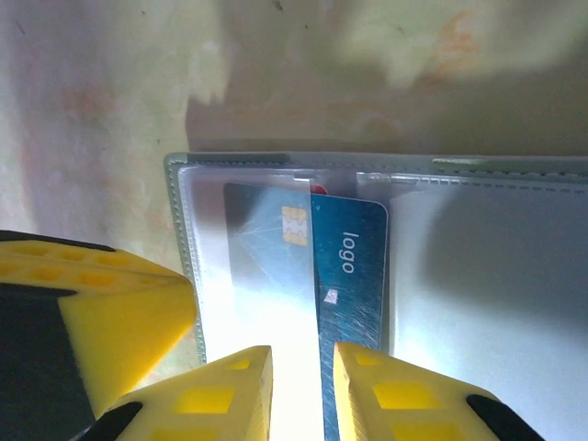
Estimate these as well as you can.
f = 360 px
**Question:** If you read the image row by row starting at the top edge, which of the red card at (318, 188) or the blue credit card at (354, 266) comes up first?
**Answer:** the red card

**Question:** Scrolling through this picture from its lower end, which of the blue credit card at (354, 266) or the red card at (318, 188) do you come across first?
**Answer:** the blue credit card

